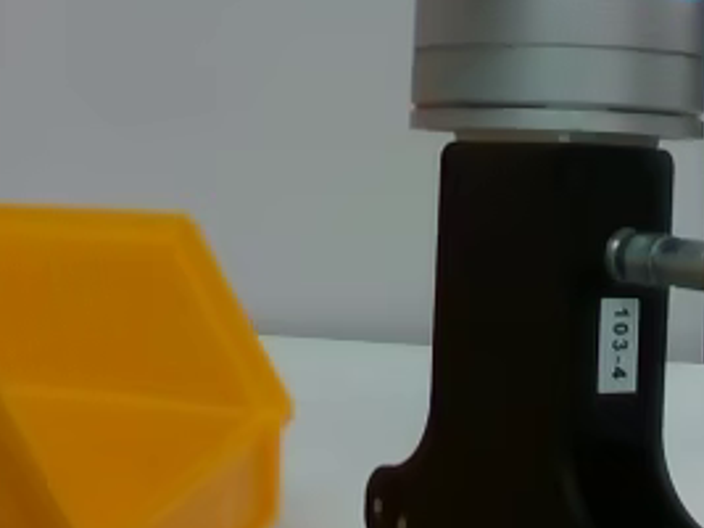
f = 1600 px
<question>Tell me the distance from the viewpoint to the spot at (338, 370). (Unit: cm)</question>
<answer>77.5</answer>
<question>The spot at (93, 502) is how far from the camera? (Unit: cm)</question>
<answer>51.4</answer>
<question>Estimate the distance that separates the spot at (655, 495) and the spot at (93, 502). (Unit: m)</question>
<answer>0.284</answer>
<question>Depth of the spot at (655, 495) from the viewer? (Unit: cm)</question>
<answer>26.5</answer>
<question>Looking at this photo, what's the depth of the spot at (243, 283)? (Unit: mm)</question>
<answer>851</answer>
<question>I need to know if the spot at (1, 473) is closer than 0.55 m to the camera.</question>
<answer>yes</answer>
